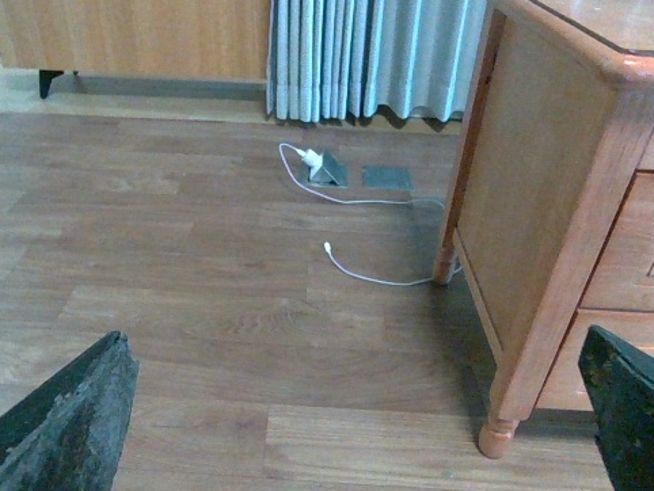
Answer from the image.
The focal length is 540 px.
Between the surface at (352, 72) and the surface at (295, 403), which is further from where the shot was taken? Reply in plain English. Of the two, the surface at (295, 403) and the surface at (352, 72), the farther is the surface at (352, 72).
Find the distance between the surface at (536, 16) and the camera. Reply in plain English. The surface at (536, 16) sits 535 mm from the camera.
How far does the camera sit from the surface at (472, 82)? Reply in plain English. The camera's distance to the surface at (472, 82) comes out to 799 mm.
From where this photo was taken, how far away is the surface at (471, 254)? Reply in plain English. The camera is separated from the surface at (471, 254) by 837 mm.
